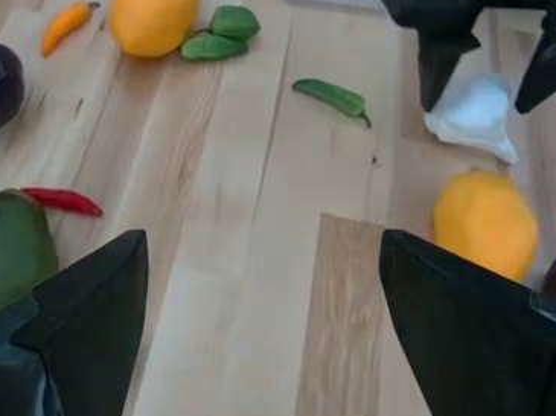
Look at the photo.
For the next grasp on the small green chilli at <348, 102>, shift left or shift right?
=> I'd say right.
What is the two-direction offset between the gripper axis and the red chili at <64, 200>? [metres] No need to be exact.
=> Move 0.11 m left and 0.07 m down.
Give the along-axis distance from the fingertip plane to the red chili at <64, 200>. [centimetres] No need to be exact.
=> 19 cm.
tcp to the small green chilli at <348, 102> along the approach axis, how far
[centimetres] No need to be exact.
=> Around 26 cm forward.
